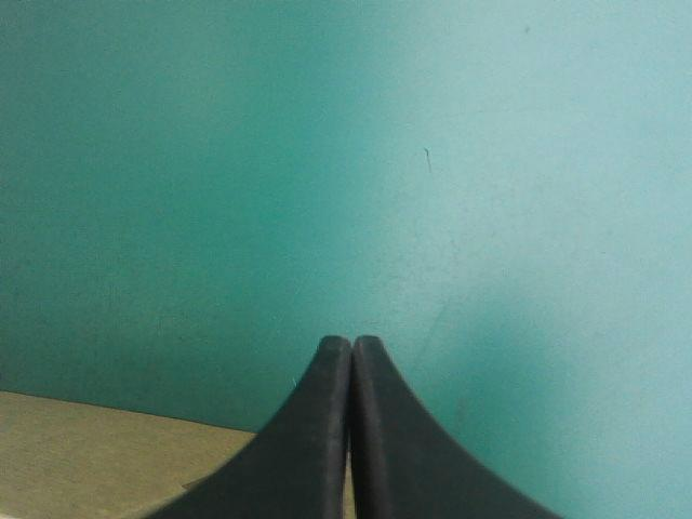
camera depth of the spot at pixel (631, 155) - 0.278 m
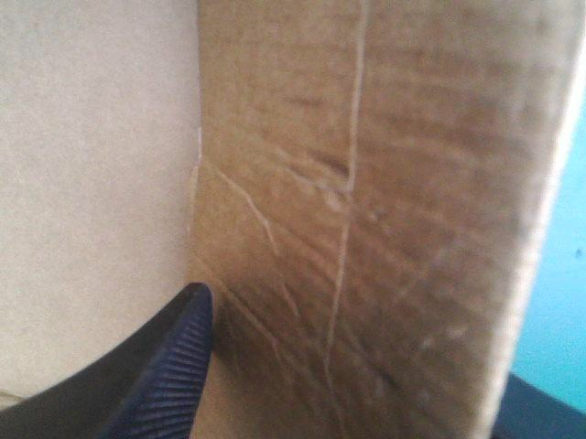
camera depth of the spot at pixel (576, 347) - 0.208 m
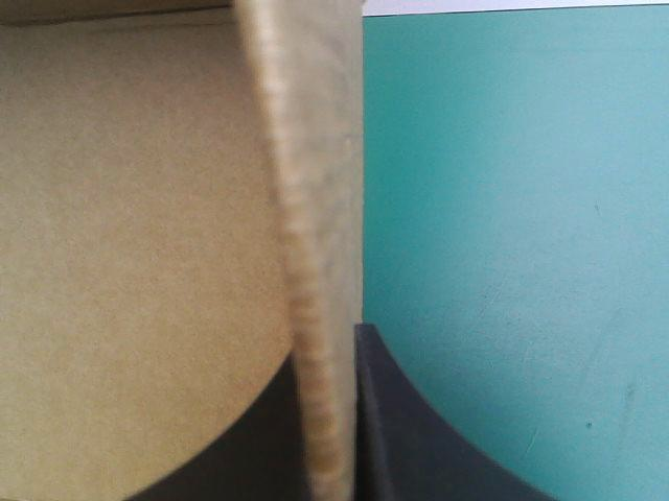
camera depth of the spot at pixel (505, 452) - 0.383 m
